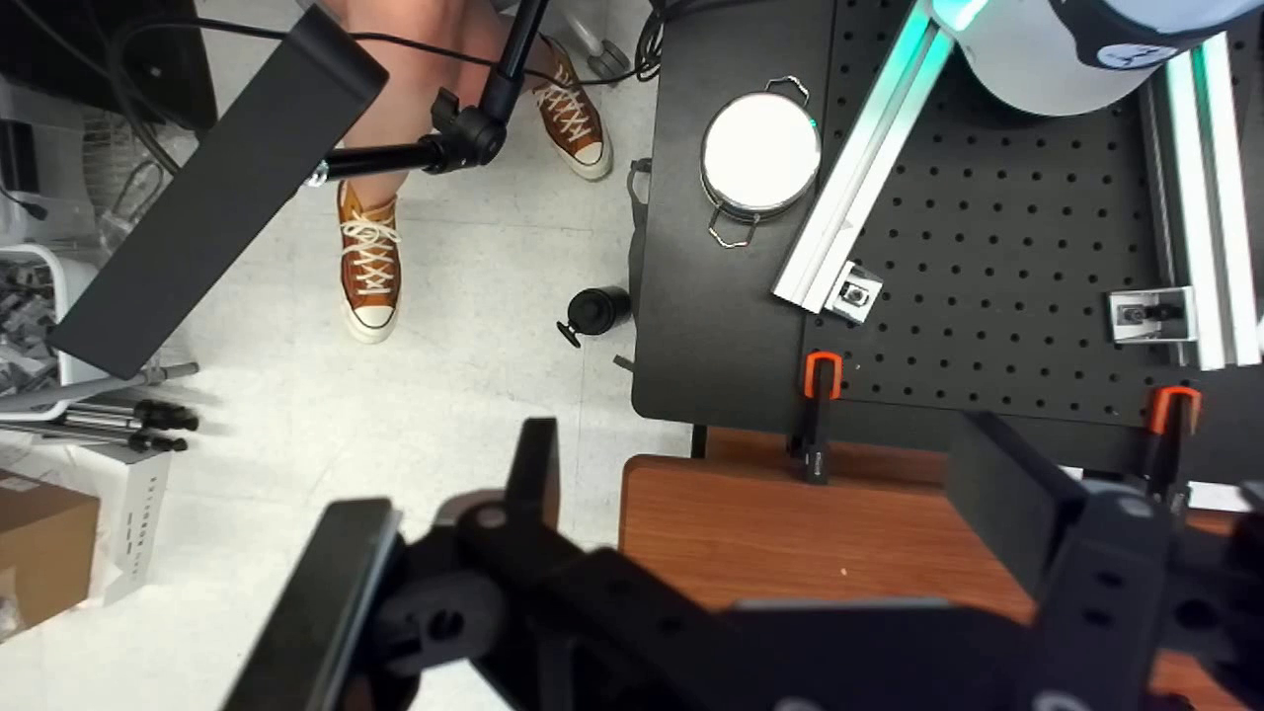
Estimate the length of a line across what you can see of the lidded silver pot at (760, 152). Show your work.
Real span ≈ 8.6 cm
Edges: (715, 113), (794, 201)
Span in the image = √((794 - 715)² + (201 - 113)²) = 118 px
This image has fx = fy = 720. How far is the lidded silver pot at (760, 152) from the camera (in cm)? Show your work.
Distance from the camera = focal length · real span / span in the image = 720 · 8.6 / 118 = 52.5 cm
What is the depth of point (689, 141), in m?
0.618
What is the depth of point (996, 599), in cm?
60.6
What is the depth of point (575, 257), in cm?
148.1
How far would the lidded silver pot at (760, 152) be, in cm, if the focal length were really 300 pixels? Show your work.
Distance from the camera = focal length · real span / span in the image = 300 · 8.6 / 118 = 21.9 cm
